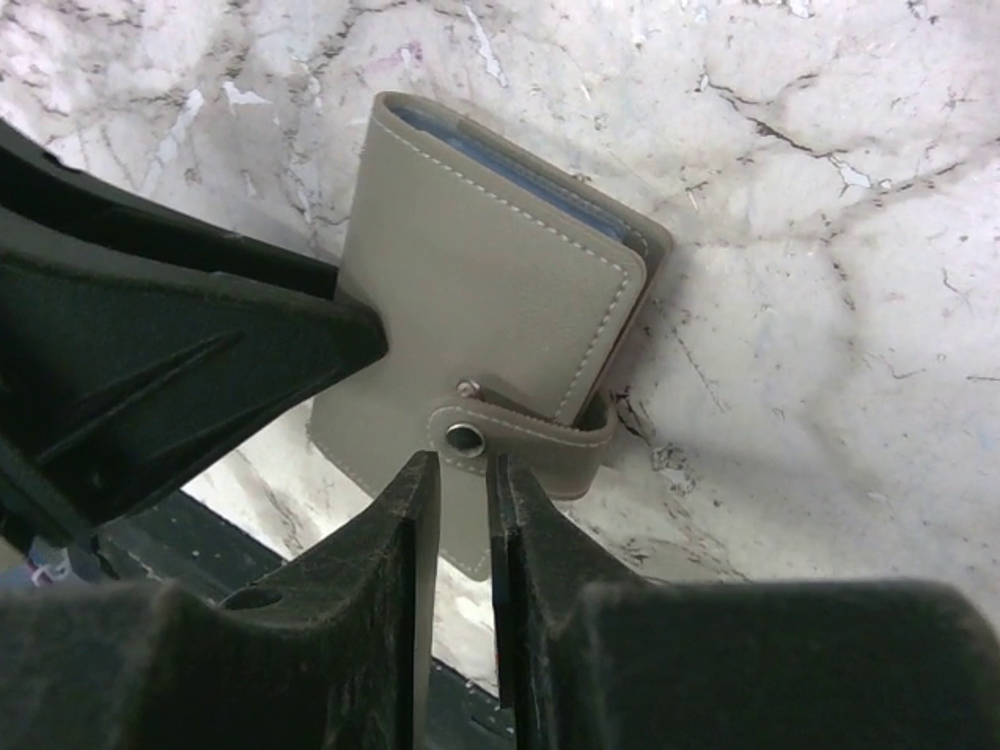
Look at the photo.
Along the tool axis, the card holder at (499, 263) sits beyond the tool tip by 0.031 m.
